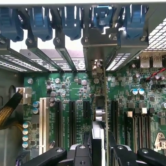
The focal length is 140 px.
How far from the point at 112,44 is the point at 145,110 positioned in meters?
0.124

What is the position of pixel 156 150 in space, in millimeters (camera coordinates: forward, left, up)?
(191, -107, -99)

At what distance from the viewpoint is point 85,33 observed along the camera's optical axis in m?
0.097

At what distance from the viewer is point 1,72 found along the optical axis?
0.563ft

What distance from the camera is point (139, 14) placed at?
0.082 meters

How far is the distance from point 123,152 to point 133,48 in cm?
7.4

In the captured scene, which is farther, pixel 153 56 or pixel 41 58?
pixel 153 56

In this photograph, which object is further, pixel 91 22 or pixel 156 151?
pixel 156 151

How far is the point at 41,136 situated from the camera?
0.625ft

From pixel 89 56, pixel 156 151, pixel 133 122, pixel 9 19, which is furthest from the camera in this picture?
pixel 156 151

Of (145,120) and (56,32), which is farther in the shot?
(145,120)

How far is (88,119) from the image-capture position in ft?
0.663

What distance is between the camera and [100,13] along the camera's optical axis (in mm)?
88

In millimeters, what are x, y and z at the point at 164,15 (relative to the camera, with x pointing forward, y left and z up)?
(93, -57, 47)

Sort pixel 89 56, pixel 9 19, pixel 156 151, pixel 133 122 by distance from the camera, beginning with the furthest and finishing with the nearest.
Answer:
pixel 156 151
pixel 133 122
pixel 89 56
pixel 9 19

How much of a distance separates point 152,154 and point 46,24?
10.7 centimetres

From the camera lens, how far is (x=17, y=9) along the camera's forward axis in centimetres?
8.7

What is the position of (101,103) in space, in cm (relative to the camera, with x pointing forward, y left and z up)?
(14.3, -2.0, -2.1)

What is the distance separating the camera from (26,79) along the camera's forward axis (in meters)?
0.211

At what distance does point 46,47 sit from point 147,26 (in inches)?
3.05

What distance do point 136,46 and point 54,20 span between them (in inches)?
2.42

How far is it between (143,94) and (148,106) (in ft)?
0.063

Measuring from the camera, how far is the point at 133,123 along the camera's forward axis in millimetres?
169
